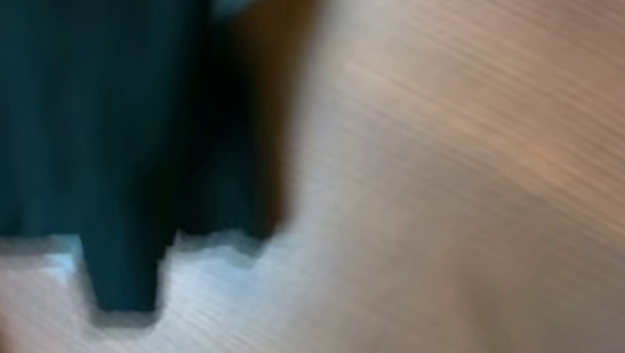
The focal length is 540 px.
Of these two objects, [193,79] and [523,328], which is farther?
[523,328]

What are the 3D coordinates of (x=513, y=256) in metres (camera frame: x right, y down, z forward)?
(0.073, 0.029, 0.191)

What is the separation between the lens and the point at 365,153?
0.20 m

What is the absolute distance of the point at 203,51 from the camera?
0.17m

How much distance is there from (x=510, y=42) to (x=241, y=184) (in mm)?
103

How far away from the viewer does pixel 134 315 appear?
0.19 metres

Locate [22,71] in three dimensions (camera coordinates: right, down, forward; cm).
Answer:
(-8.3, -3.0, 16.1)

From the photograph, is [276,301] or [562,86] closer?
[562,86]

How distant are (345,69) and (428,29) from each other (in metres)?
0.03

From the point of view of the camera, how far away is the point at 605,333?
0.19 metres

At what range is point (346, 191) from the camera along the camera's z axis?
0.21 metres

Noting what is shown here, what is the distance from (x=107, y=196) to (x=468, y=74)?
0.398 ft

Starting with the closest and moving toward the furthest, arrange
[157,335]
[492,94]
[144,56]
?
1. [144,56]
2. [492,94]
3. [157,335]

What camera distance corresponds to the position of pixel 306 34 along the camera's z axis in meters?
0.20

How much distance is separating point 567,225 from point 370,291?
0.257 feet

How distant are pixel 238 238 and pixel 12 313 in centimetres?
16.6

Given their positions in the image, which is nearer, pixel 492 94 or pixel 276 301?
pixel 492 94

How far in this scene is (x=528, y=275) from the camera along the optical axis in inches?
7.51

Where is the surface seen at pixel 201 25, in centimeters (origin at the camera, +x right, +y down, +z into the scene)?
(-3.2, -4.3, 16.1)

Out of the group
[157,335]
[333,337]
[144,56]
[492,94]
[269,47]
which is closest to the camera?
[144,56]

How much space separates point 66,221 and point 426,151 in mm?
123

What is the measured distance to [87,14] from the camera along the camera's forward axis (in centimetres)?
15.2

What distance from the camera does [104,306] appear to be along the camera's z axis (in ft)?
0.63
